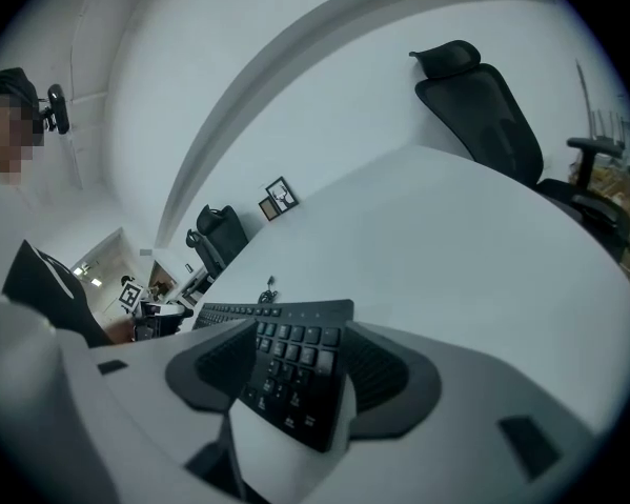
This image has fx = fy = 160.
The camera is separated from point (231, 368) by 6.1 centimeters.
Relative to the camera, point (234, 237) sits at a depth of 102.5 centimeters.
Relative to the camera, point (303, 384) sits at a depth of 10.2 centimeters.
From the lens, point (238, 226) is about 96.7 centimeters away.
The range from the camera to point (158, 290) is 264.0 centimeters.
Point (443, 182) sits 21.8 centimeters from the camera.
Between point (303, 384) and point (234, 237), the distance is 109.8 centimeters.
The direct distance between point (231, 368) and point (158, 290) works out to 447.5 centimeters.
